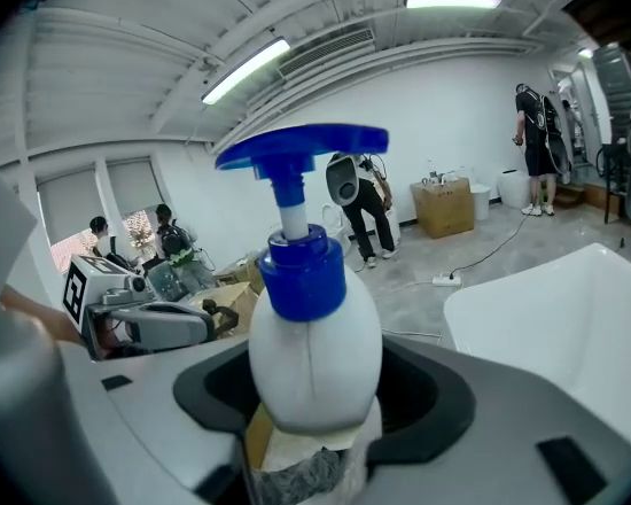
When the bottle seen at [311, 331] and the surface at [457, 127] are compared by distance to the camera, the closer is the bottle seen at [311, 331].
The camera sees the surface at [172, 178] at a depth of 2.09 m.
The camera sees the surface at [201, 247] at a depth of 2.45 m.
The depth of the surface at [193, 170] is 2.43 m.
The actual distance between the surface at [172, 178] and the bottle seen at [311, 331] is close to 3.19 m.
In this image, the depth of the surface at [243, 231] is roughly 3.32 m.
The surface at [187, 175] appears at a camera distance of 2.33 m.
A straight line from the surface at [193, 170] to the surface at [243, 231] would be 1.45 m long.
